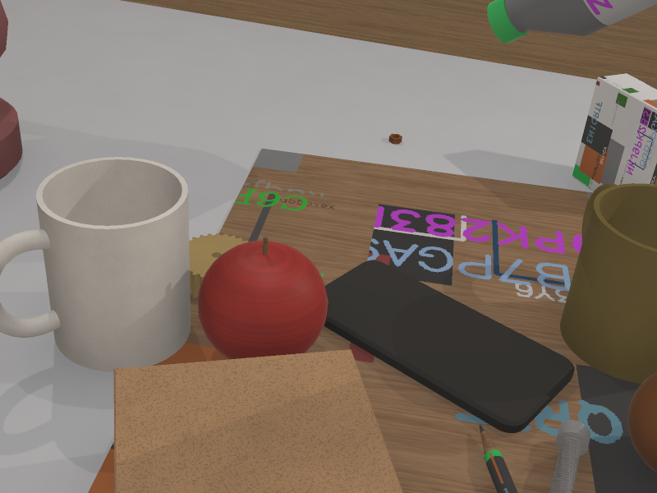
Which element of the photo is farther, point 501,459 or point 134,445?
point 501,459

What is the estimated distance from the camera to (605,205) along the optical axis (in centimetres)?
48.3

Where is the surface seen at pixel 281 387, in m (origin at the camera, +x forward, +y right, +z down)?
(0.370, -0.021, 0.062)

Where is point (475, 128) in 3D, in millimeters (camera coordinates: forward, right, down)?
(747, 130, -105)

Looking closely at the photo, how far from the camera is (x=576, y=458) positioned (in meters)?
0.400

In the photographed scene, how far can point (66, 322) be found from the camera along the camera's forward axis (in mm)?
434

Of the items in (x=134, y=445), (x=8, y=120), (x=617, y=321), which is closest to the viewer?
(x=134, y=445)

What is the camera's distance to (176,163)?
65.0 centimetres

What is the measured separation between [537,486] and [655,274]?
12.5cm

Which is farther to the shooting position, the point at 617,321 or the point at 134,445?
the point at 617,321

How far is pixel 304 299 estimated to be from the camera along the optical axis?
42.5 cm

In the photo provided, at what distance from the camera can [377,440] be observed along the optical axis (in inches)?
13.66

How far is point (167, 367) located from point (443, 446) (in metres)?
0.142

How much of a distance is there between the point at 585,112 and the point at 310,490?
58.0 cm

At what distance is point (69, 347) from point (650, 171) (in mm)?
416

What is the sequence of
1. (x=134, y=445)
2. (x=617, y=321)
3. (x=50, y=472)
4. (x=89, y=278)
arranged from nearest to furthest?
(x=134, y=445), (x=50, y=472), (x=89, y=278), (x=617, y=321)

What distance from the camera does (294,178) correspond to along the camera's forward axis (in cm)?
64.0

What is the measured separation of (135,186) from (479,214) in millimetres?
264

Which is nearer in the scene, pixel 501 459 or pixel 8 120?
pixel 501 459

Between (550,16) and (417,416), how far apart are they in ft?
0.872

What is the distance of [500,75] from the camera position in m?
0.865

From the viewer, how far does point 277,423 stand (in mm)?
351

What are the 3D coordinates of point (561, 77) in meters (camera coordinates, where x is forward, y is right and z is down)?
(0.872, 0.242, -0.175)
